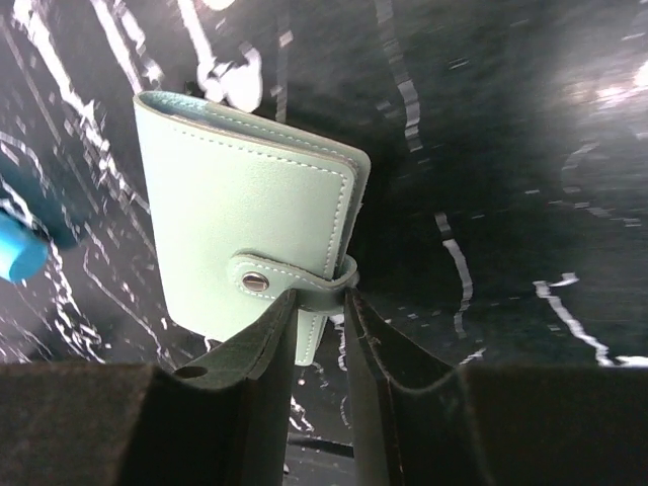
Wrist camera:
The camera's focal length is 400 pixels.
[request] Need depth of the point at [232, 250] from the camera.
Options: 29 centimeters | 41 centimeters | 14 centimeters | 20 centimeters
[reply] 14 centimeters
[request] How much more remote from the camera is the point at [32, 348] than the point at [48, 306]?
Options: 10 centimeters | 6 centimeters
[reply] 6 centimeters
[request] How far from the camera would you say the point at [426, 303] is?
Options: 68 centimeters | 32 centimeters | 145 centimeters | 15 centimeters
[reply] 15 centimeters
